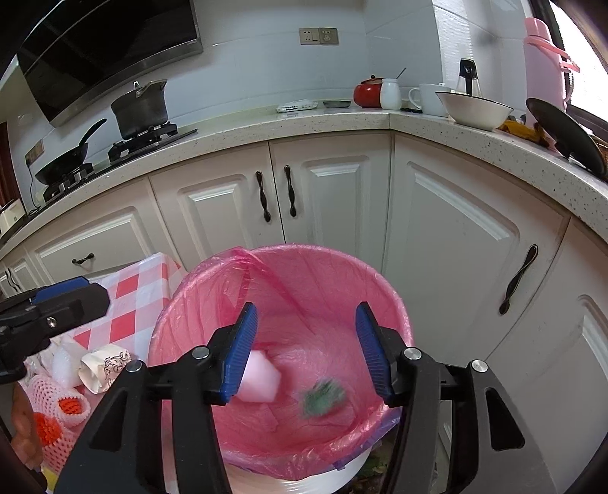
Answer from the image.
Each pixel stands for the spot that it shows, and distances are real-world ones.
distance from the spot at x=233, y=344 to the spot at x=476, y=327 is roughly 440 mm
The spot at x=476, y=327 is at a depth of 334 mm.
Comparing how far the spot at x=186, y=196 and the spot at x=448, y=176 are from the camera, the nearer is the spot at x=448, y=176.
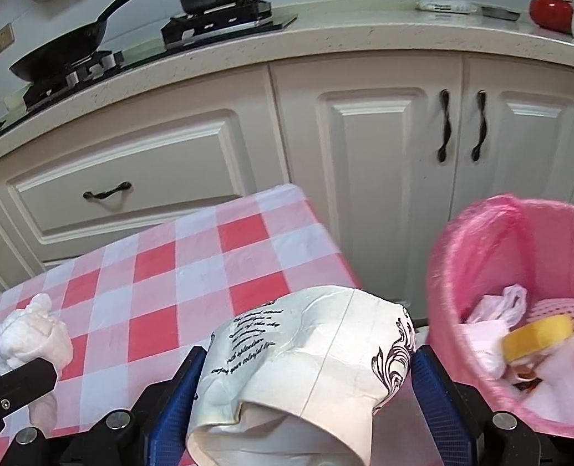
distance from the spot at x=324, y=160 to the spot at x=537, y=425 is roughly 503 mm
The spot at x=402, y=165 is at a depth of 556 mm.
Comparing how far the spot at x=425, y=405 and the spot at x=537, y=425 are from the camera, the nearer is the spot at x=425, y=405.
